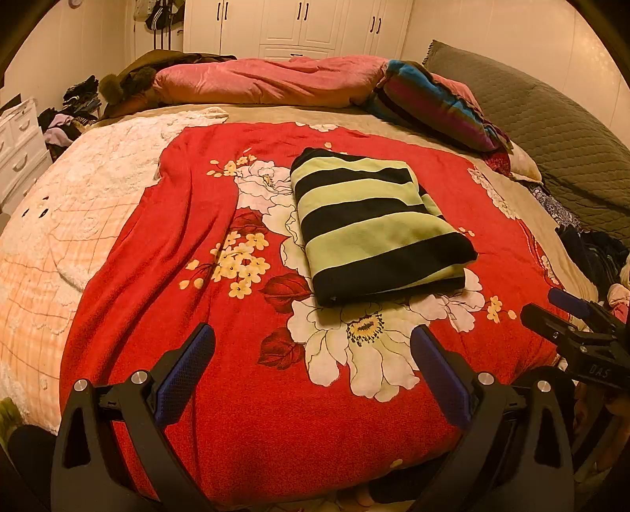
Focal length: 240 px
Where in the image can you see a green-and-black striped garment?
374,224
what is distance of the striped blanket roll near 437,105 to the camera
0.653 metres
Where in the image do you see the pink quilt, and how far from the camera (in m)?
267,80, 0.683 metres
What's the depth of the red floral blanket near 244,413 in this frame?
0.171 metres
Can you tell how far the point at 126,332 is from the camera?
0.182 metres
